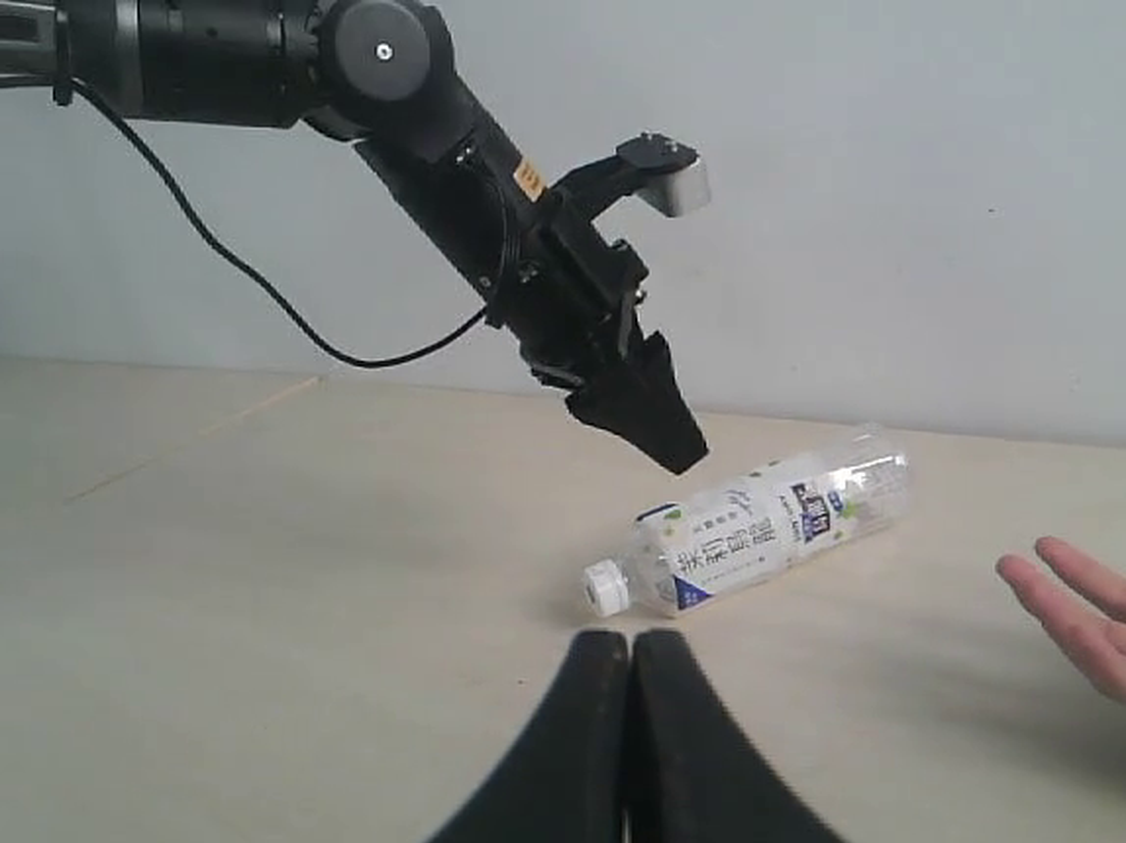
<question>How long is the white-label bottle? A rough figure will do. Reply in plain English.</question>
<answer>around 22 cm</answer>
<question>Is the white-label bottle small enough across to fit a 10 cm opening?</question>
<answer>Yes</answer>
<question>Estimate how far from the lens the white-label bottle is. A rough figure will do. Reply in plain English.</question>
<answer>Roughly 55 cm.</answer>
